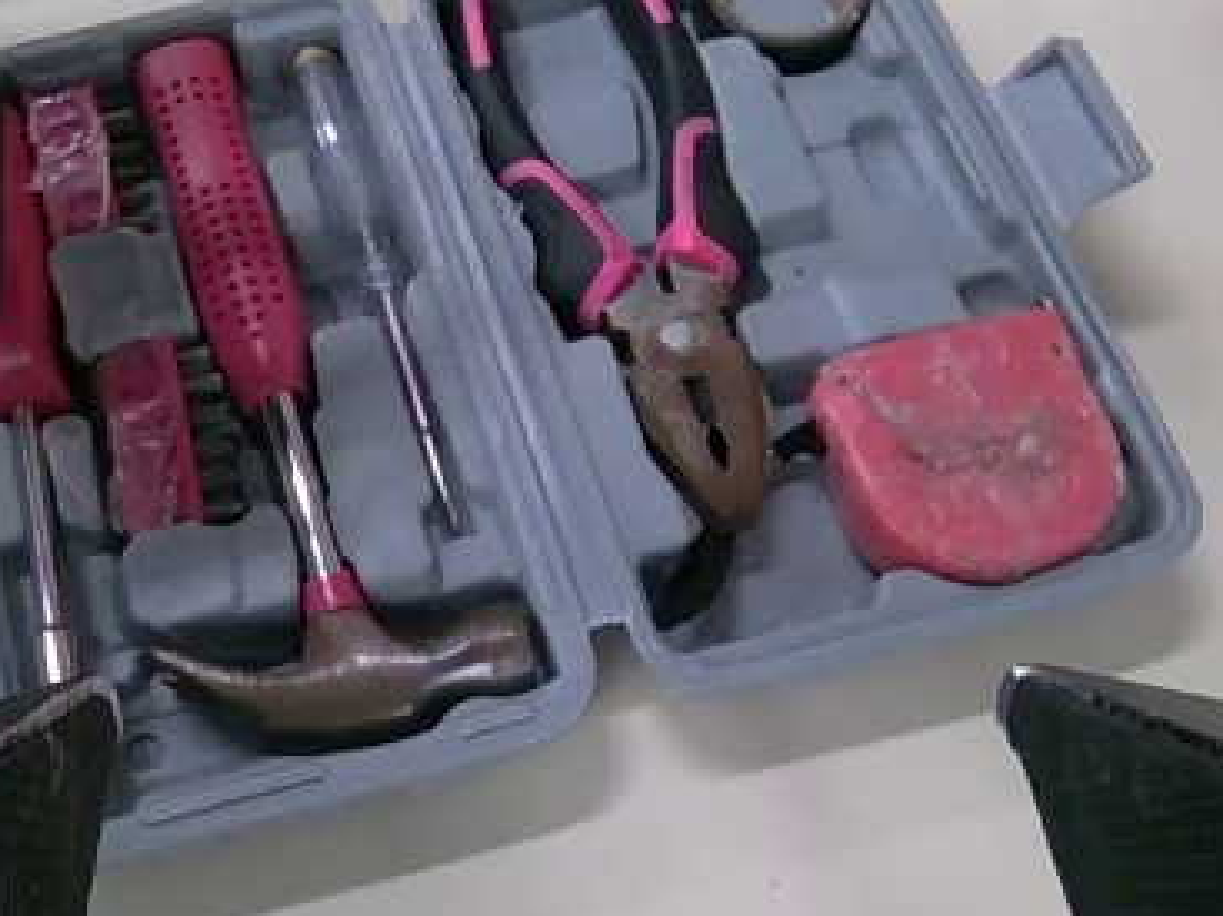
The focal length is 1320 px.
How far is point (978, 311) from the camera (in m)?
0.291
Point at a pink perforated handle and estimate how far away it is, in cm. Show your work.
Location: (188, 84)
Endpoints: (180, 236), (270, 211)
Apparent span = sqrt((270 - 180)^2 + (236 - 211)^2) = 93 px
Real span: about 2.1 cm
Distance = focal length * real span / apparent span = 1320 * 2.1 / 93 = 29.8 cm
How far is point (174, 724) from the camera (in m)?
0.261
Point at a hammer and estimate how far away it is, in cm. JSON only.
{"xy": [364, 677], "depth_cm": 25.7}
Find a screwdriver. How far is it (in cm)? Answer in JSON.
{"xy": [18, 384], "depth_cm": 28.3}
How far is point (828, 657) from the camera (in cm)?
25.7
